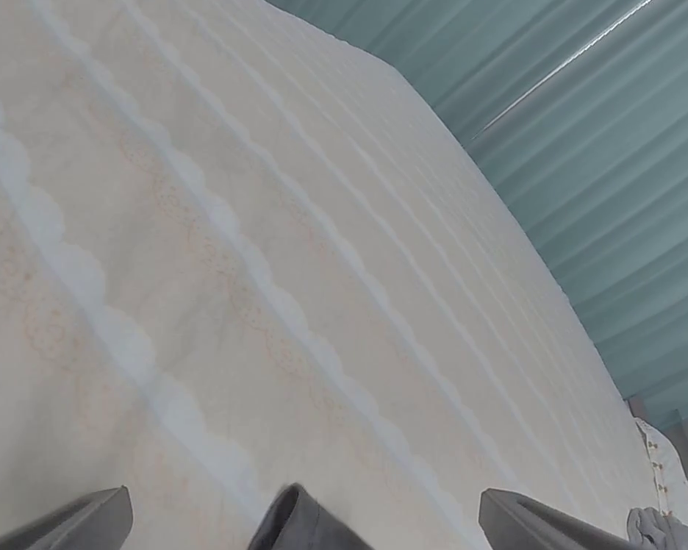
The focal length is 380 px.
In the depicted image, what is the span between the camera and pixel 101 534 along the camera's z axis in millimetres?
66

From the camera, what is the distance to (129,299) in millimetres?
123

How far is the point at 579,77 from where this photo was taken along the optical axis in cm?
120.9

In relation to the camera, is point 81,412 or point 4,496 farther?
point 81,412

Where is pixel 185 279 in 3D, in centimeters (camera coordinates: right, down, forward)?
(-6.3, 0.1, 14.6)

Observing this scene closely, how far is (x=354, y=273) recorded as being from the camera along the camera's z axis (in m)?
0.240

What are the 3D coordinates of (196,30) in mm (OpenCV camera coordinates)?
(-122, -216, 290)

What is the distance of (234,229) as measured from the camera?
183mm

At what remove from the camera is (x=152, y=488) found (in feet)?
0.310

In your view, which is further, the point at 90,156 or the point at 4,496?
the point at 90,156

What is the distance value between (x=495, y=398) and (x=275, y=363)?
0.723 ft

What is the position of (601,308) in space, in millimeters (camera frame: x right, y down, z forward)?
(1062, 115, 1419)

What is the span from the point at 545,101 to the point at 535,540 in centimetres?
157.6

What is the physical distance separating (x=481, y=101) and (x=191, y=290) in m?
1.529

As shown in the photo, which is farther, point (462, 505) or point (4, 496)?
point (462, 505)

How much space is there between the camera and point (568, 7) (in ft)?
3.744

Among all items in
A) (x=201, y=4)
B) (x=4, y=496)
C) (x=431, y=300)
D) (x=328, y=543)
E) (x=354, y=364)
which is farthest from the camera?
(x=201, y=4)

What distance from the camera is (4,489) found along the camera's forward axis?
0.064m

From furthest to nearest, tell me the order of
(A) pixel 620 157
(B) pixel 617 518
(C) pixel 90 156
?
(A) pixel 620 157 > (B) pixel 617 518 > (C) pixel 90 156

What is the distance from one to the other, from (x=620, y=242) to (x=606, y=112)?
18.98 inches

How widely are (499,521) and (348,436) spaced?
0.093 meters

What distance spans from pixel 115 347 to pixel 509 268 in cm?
63.1

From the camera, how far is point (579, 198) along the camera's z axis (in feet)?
4.402
